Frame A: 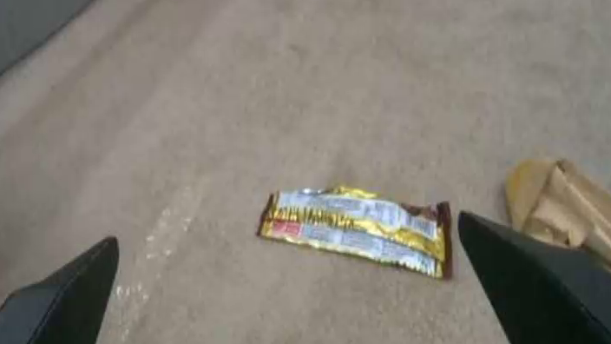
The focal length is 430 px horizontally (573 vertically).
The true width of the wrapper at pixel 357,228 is 6.8 centimeters.
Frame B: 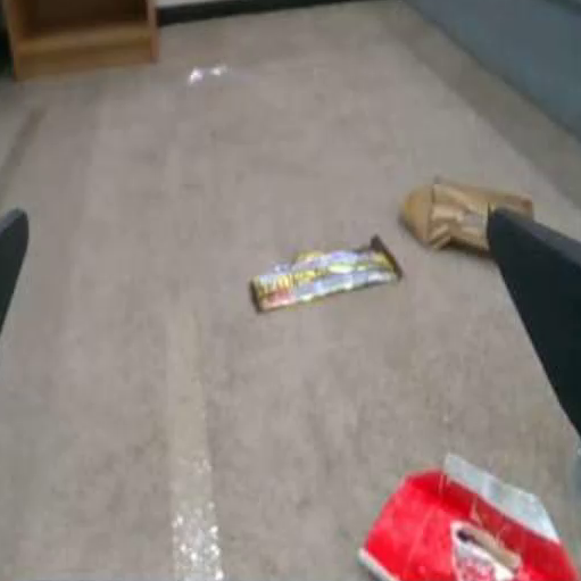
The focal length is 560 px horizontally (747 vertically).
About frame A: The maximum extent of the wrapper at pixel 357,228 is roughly 20.1 centimeters.
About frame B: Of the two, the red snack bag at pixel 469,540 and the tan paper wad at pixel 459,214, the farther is the tan paper wad.
